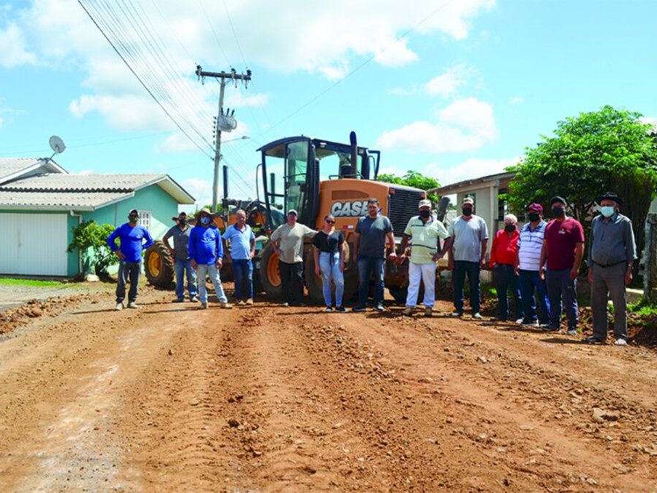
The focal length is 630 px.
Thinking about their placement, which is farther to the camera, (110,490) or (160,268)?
(160,268)

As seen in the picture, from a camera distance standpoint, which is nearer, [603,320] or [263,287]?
[603,320]

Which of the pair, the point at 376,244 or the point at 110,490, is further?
the point at 376,244

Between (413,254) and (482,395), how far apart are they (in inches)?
194

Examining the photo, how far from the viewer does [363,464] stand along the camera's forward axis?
3.75 metres

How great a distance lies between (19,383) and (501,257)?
21.7ft

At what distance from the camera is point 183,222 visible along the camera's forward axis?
12302mm

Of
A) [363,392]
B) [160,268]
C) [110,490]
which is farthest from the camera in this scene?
[160,268]

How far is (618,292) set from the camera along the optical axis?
7.65 m

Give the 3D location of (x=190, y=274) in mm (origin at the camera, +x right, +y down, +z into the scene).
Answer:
(-2670, 540, 12228)

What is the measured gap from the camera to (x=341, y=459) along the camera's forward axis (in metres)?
3.82

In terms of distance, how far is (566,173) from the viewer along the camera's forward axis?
12.0 meters

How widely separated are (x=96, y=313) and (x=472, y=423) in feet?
25.9

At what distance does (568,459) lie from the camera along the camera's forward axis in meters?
3.72

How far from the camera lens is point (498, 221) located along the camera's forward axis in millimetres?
18487

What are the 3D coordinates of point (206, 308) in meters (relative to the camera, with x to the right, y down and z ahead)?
(-2.08, 1.06, 10.82)

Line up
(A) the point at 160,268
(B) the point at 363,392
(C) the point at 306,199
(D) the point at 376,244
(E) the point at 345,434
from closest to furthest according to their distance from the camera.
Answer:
(E) the point at 345,434 < (B) the point at 363,392 < (D) the point at 376,244 < (C) the point at 306,199 < (A) the point at 160,268

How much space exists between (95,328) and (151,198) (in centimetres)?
1621

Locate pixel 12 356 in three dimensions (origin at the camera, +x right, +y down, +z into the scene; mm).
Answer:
(-3581, 1249, 7238)

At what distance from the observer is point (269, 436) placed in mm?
4214

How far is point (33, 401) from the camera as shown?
17.4ft

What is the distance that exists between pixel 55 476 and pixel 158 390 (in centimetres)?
172

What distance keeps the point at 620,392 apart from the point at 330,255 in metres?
5.83
